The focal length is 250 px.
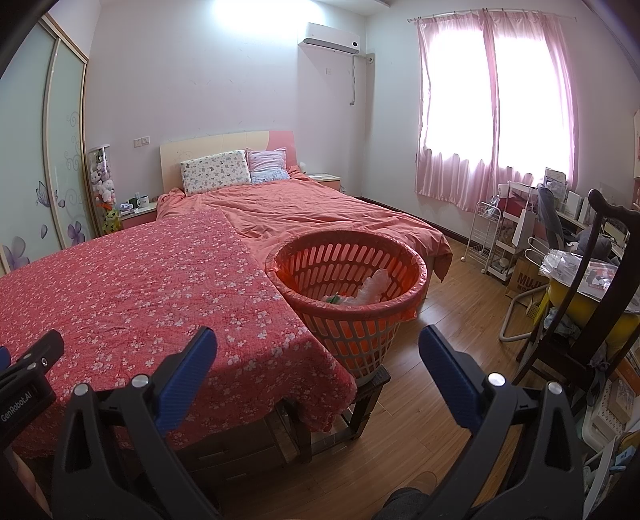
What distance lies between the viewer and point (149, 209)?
71.68 inches

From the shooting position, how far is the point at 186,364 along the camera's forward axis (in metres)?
0.078

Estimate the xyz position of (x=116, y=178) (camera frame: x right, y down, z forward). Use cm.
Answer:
(-204.7, -84.6, 175.9)

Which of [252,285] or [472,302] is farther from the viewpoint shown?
[472,302]

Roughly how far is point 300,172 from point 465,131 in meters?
1.831

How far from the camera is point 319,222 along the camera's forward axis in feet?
4.399

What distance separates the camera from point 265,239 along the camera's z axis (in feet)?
3.592

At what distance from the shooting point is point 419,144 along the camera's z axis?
2.350 meters

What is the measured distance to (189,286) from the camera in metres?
0.321

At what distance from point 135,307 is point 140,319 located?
0.106 ft

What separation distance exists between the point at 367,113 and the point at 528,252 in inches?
106.15

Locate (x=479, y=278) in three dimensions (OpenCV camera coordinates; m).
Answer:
(1.298, 0.131, 1.686)

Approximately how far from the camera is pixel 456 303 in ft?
4.699

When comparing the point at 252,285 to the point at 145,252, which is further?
the point at 145,252

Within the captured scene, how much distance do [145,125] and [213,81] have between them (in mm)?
838

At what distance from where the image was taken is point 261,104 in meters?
2.272

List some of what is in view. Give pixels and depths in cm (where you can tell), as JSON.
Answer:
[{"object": "salmon cover", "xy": [320, 212], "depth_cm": 148.3}, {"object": "orange slotted basket", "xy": [352, 320], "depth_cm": 31.0}, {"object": "dark wooden chair", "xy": [609, 303]}, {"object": "green scrap", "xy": [332, 298]}, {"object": "red flowered cloth", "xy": [132, 288], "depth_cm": 30.7}]

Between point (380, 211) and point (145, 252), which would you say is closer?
point (145, 252)
